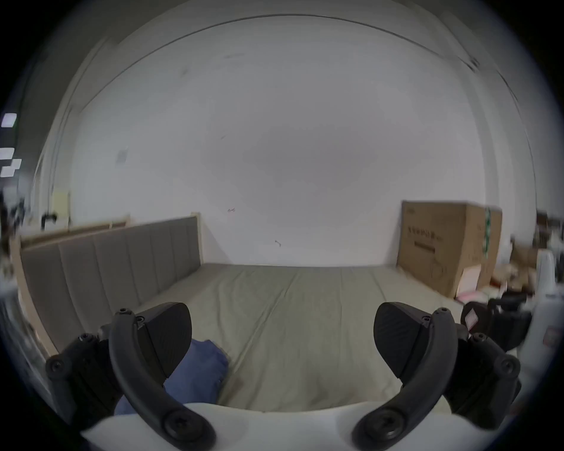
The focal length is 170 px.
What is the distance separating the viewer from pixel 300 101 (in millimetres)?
1010

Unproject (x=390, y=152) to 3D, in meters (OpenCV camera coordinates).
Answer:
(0.801, -0.542, 1.009)

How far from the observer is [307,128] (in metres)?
1.042

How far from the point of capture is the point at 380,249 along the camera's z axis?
44.04 inches

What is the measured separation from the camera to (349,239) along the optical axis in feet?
3.696

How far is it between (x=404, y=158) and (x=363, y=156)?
36.0cm

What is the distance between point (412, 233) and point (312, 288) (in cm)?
79.1

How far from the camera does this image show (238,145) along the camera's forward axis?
109.3cm

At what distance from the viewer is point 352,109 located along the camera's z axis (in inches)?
38.74

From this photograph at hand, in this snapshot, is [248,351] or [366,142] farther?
[366,142]

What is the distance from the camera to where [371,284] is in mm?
749

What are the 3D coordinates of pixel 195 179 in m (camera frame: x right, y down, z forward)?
(-0.655, -0.352, 1.145)

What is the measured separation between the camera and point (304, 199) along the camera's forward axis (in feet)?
3.656

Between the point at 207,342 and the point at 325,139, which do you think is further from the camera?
the point at 325,139

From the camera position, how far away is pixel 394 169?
3.365ft

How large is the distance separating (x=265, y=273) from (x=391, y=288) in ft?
2.405

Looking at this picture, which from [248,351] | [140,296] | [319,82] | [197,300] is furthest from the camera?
[319,82]

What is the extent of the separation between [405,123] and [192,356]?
72.24 inches

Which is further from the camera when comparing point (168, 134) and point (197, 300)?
point (168, 134)

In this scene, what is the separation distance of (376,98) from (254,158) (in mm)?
1081

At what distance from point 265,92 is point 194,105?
61.3cm

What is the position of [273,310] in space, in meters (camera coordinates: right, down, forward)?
(-0.035, 0.346, 0.635)

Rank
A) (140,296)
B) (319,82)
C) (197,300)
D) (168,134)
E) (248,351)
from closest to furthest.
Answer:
1. (248,351)
2. (140,296)
3. (197,300)
4. (319,82)
5. (168,134)
